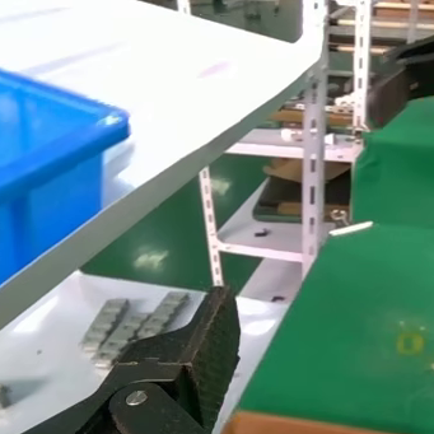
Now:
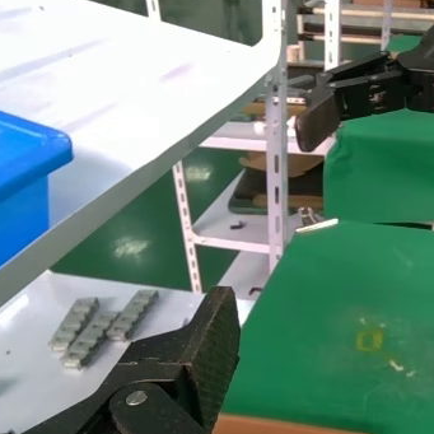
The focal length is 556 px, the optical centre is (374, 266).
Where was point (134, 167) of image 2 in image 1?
[184, 153]
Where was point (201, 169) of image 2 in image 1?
[222, 180]
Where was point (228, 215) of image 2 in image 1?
[252, 223]
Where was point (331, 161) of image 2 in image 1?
[359, 167]
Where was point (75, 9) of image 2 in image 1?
[116, 6]
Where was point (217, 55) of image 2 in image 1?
[254, 52]
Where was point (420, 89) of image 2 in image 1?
out of view
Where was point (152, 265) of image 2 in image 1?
[174, 272]
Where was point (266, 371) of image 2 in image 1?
[305, 372]
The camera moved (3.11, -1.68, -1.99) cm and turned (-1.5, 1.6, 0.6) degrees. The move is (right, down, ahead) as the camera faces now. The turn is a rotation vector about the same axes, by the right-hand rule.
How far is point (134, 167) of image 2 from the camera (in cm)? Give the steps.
Match in image 1: (184, 153)
Lens distortion: small
Without the rotation = (184, 153) rotated by (1.5, -1.6, -0.6) degrees = (164, 139)
Parallax in x = 164 − 134 = 30 px
Pixels from centre = 164 − 374 = -210 px
Depth = (focal length × move right − pixels from centre × move ahead) ÷ parallax = (556 × 3.11 − (-210) × (-1.99)) ÷ 30 = (1729.16 − 417.9) ÷ 30 = 1311.26 ÷ 30 = 43.7 cm
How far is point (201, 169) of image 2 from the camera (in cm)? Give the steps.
Match in image 1: (222, 180)
Lens distortion: small
Without the rotation = (222, 180) rotated by (1.5, -1.6, -0.6) degrees = (203, 166)
Parallax in y = 166 − 169 = -3 px, too small to triangulate
Depth ≈ 297.1 cm
